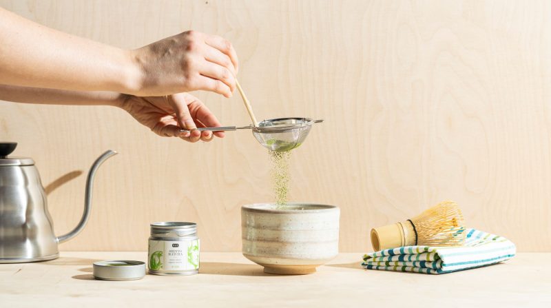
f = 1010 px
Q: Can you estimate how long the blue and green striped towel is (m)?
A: Approx. 0.19 m.
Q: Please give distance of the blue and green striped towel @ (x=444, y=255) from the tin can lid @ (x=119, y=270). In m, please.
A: Approx. 0.38 m.
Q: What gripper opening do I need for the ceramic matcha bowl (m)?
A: Approx. 0.11 m.
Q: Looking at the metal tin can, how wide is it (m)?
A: Approx. 0.06 m.
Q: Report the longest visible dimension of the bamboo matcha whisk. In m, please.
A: Approx. 0.12 m.
